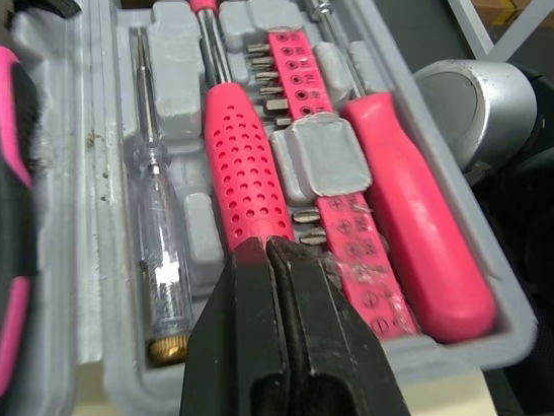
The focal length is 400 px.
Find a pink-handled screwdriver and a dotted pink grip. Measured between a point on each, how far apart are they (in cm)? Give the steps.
Pink-handled screwdriver: at (413, 211), depth: about 12.3 cm
Dotted pink grip: at (240, 159), depth: about 12.5 cm
Difference in the image plane: about 5.6 cm
Depth difference = 12.5 - 12.3 = 0.2 cm
Distance = sqrt(difference in the image plane^2 + depth difference^2) = sqrt(5.6^2 + 0.2^2) = 5.6 cm
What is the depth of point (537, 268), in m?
0.227
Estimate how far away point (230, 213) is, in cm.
12.0
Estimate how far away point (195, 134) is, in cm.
13.7
